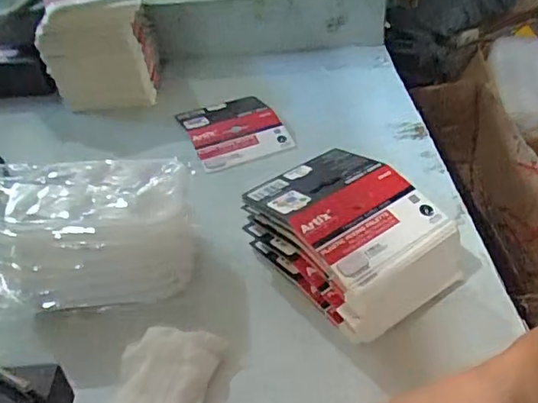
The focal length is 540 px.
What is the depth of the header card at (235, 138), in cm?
60.7
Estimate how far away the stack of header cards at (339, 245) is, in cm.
41.7
